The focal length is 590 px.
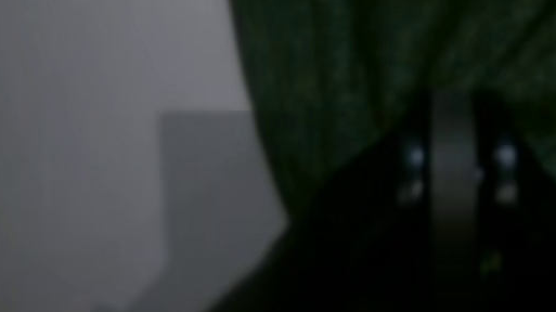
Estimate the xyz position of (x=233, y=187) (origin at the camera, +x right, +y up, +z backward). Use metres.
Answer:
(-0.008, -0.007, -0.127)

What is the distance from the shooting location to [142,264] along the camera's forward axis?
0.467ft

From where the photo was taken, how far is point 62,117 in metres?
0.134

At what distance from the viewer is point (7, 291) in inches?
6.19

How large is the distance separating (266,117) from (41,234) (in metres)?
0.062

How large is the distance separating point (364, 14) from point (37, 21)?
62mm

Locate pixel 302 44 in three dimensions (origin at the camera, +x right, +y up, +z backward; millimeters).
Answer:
(5, 20, -110)

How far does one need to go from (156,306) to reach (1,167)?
43mm

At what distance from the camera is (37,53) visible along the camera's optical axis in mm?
130

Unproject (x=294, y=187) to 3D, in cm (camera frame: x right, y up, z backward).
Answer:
(0.4, -0.6, -11.8)

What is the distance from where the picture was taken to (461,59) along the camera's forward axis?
106 millimetres

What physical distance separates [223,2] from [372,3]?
0.086 ft

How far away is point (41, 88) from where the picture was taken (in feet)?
0.437

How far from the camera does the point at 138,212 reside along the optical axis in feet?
0.451

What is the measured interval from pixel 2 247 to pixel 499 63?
11.6 centimetres

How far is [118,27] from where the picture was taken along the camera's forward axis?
0.403ft

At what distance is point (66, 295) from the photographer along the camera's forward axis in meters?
0.152
